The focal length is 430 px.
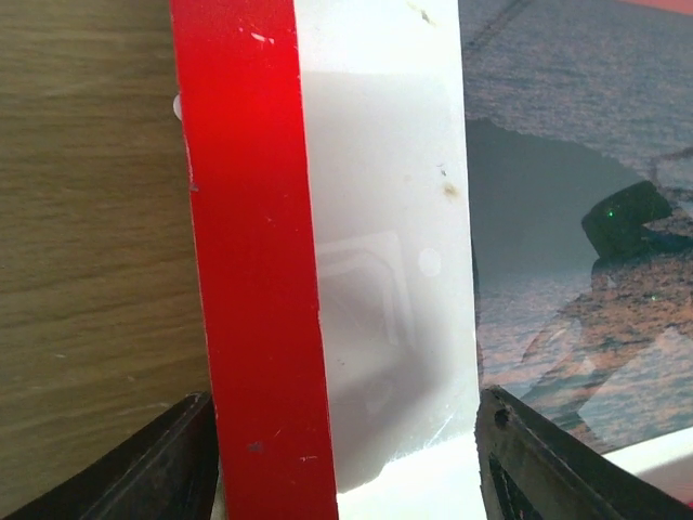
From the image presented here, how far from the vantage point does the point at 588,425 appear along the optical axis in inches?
5.35

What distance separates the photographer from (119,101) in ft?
0.290

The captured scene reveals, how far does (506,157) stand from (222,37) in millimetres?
83

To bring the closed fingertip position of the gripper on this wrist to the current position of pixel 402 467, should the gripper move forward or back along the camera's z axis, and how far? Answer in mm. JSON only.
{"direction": "forward", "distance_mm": 20}

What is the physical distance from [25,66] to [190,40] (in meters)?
0.041

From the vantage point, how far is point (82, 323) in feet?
0.291

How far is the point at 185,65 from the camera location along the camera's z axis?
6.9 cm

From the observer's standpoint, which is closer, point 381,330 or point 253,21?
point 253,21

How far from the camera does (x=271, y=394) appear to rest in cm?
7.7

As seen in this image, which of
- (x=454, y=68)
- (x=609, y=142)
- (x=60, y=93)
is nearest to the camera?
(x=60, y=93)

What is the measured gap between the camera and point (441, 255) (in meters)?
0.115

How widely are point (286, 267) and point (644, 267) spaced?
0.424 ft

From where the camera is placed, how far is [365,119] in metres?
0.105

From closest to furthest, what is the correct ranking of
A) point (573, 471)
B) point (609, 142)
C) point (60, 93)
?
point (573, 471), point (60, 93), point (609, 142)

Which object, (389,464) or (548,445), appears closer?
(548,445)

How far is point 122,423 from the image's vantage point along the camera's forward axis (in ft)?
0.302

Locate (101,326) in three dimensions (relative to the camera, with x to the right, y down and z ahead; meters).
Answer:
(-0.052, 0.013, 0.090)

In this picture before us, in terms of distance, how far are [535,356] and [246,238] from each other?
0.098 m

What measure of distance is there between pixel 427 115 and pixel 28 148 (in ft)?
0.295

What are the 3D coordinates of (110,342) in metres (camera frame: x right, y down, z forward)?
(-0.050, 0.017, 0.090)

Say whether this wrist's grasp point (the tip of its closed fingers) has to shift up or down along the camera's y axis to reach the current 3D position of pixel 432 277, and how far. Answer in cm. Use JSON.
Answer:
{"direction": "up", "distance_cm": 3.1}

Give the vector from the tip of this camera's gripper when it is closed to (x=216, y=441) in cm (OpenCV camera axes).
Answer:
(-2.8, 0.3, -0.7)

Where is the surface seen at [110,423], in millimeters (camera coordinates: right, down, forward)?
(-51, 34, 91)

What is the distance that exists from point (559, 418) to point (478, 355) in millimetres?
38

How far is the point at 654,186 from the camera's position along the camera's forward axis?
140 mm

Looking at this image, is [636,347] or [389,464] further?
[636,347]

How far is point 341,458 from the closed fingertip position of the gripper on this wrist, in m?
0.020
